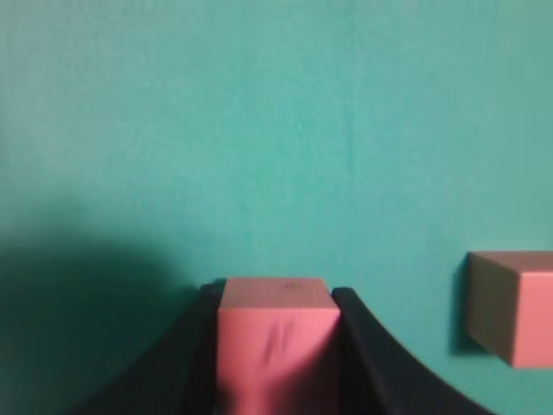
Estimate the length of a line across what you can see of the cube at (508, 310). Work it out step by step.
Real size ≈ 3.7 cm
Edges: (508, 251), (508, 364)
Size in pixels = 364 - 251 = 113 px
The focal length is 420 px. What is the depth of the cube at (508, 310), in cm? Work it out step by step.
Distance from the camera = focal length × real size / size in pixels = 420 × 3.7 / 113 = 13.8 cm
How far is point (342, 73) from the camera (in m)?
0.143
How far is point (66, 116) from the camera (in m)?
0.140
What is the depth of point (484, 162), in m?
0.149
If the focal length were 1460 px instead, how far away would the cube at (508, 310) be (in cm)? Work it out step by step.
Distance from the camera = focal length × real size / size in pixels = 1460 × 3.7 / 113 = 47.8 cm
